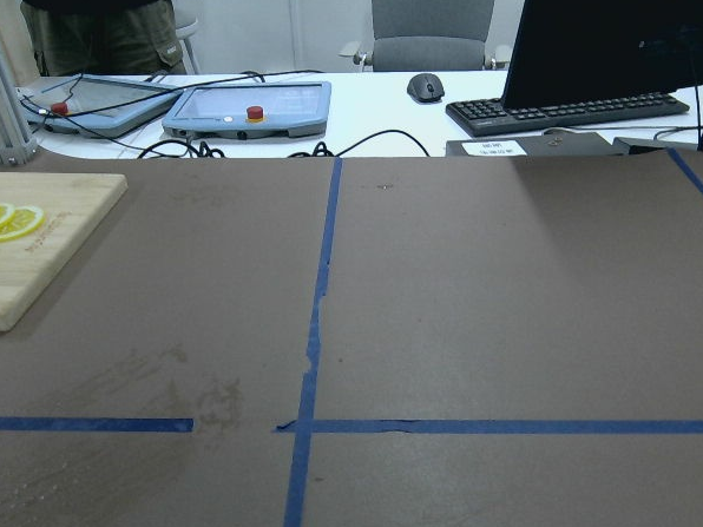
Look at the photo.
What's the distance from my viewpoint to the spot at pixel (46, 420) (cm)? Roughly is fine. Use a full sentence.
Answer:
The depth of the spot at pixel (46, 420) is 35 centimetres.
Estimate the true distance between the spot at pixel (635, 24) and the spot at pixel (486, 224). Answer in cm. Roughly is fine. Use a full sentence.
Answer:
The straight-line distance between the spot at pixel (635, 24) and the spot at pixel (486, 224) is 35 centimetres.
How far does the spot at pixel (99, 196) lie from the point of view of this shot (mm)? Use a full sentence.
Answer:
The z-distance from the camera to the spot at pixel (99, 196) is 564 millimetres.
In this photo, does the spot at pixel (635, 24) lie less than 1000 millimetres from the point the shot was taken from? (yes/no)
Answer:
yes
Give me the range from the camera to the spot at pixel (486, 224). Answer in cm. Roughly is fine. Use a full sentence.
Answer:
From where the picture was taken, the spot at pixel (486, 224) is about 54 centimetres away.
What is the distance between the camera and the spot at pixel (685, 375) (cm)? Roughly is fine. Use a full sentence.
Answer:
The camera is separated from the spot at pixel (685, 375) by 37 centimetres.
